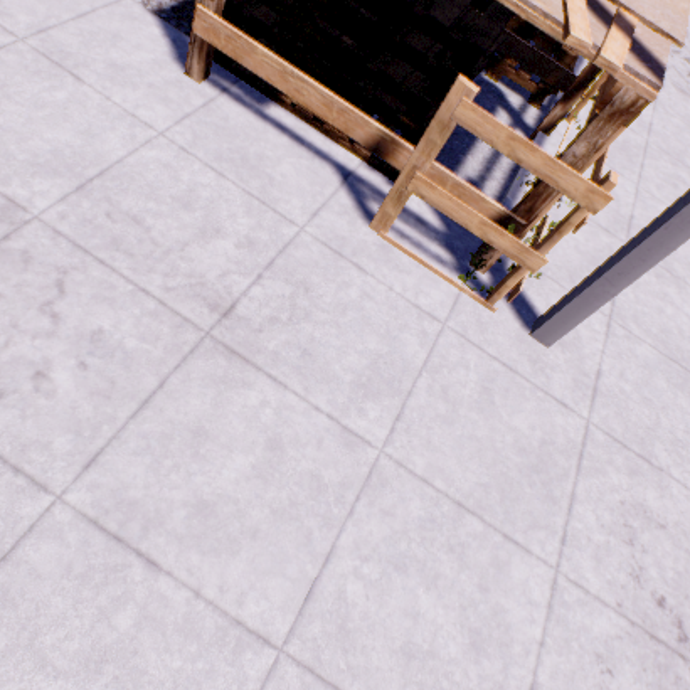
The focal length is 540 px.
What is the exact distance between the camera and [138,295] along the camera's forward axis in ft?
10.2

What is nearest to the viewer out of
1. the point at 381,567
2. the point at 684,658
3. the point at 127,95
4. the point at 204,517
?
the point at 204,517

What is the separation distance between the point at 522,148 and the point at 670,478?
101 inches

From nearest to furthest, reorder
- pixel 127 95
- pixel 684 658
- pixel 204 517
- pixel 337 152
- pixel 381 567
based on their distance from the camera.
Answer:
pixel 204 517 < pixel 381 567 < pixel 684 658 < pixel 127 95 < pixel 337 152

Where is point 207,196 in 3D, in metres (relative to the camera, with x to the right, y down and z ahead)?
(-0.98, -1.04, 3.81)

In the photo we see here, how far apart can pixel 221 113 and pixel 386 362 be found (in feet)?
8.07

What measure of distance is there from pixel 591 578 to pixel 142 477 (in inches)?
106

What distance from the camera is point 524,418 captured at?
12.6 feet

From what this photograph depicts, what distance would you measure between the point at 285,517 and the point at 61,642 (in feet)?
3.80

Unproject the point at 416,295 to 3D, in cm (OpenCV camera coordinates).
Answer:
(50, -35, 411)

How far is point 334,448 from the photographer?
307 cm

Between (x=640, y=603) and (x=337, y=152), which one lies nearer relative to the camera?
(x=640, y=603)

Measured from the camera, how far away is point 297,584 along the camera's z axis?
2.55 metres

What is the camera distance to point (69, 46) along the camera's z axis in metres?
4.12

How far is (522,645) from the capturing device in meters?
2.87

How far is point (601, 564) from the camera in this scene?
340cm

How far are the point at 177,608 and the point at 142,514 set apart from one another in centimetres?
47

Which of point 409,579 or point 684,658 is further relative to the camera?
point 684,658

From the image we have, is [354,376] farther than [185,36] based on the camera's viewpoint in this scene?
No

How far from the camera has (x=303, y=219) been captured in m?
4.08

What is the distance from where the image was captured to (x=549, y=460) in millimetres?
3711

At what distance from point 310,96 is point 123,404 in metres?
2.74

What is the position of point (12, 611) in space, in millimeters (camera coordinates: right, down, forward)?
(-1373, 1101, 1993)
